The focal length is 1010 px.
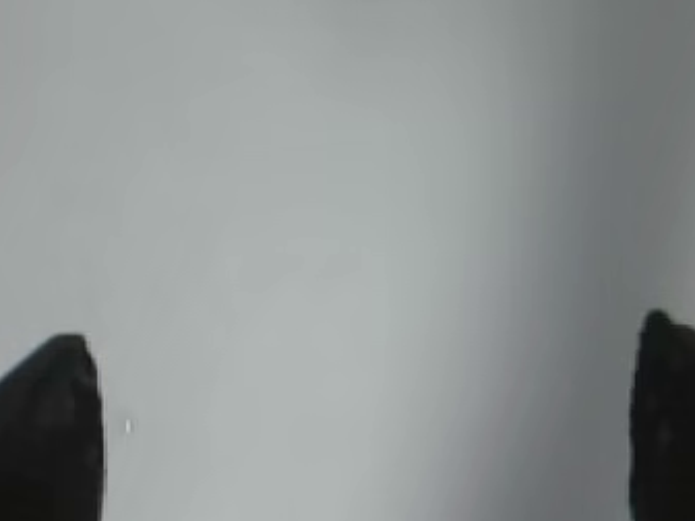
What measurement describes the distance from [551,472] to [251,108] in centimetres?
14.2

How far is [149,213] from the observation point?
0.304m

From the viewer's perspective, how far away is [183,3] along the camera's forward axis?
28.9 cm

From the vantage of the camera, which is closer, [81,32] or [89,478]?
[89,478]

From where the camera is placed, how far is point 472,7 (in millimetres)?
282

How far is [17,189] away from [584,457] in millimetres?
188

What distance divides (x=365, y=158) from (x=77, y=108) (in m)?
0.086

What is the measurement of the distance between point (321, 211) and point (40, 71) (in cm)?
9.2

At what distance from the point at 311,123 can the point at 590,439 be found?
126 millimetres

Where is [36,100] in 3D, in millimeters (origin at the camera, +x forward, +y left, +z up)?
(299, 91, 47)

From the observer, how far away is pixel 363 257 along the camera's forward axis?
302 millimetres

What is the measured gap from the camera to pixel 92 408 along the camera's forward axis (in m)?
0.119

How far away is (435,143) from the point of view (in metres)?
0.292

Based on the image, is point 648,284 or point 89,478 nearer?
point 89,478

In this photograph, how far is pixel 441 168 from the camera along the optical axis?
293 mm

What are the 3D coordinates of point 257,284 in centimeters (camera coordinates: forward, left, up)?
(30.6, 2.7, -0.7)

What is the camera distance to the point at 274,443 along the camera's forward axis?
1.042 ft

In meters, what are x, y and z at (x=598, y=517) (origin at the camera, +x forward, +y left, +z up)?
(0.314, -0.076, -0.078)

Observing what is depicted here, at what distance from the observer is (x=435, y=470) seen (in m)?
0.315

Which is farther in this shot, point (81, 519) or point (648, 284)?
point (648, 284)

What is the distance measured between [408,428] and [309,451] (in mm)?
31
